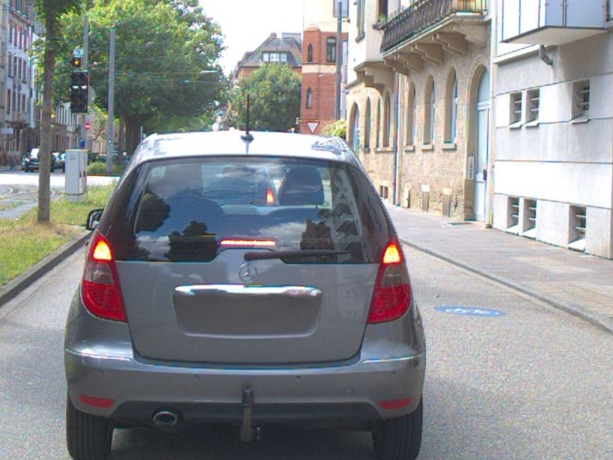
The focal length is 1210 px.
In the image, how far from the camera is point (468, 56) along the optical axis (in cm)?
2982

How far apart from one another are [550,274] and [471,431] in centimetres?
1032

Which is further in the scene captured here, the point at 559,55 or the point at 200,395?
the point at 559,55

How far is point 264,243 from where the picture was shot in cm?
560

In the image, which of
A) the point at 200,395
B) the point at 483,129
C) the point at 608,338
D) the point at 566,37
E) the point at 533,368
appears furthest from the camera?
the point at 483,129

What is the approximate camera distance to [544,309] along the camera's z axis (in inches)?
511

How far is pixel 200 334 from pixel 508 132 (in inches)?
822

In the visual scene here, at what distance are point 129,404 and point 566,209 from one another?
17139mm

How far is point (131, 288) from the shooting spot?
18.2 ft

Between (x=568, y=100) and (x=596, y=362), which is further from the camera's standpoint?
(x=568, y=100)

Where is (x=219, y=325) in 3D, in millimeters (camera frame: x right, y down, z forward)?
(-398, 416, 5559)

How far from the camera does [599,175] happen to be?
19940mm

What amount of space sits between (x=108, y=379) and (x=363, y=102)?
4386 cm

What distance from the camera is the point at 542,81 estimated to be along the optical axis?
23.3 meters

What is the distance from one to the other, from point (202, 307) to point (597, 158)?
51.0ft

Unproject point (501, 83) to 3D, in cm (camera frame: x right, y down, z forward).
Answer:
(423, -305, 2644)

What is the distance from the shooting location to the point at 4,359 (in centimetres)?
883

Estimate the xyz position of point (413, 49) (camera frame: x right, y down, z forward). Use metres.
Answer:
(2.95, -4.74, 33.37)

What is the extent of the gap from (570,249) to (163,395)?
16260mm

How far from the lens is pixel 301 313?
18.4ft

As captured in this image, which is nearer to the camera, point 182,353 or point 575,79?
point 182,353

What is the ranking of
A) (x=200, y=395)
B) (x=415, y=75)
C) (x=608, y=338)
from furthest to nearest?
(x=415, y=75)
(x=608, y=338)
(x=200, y=395)

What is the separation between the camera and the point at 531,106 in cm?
2434
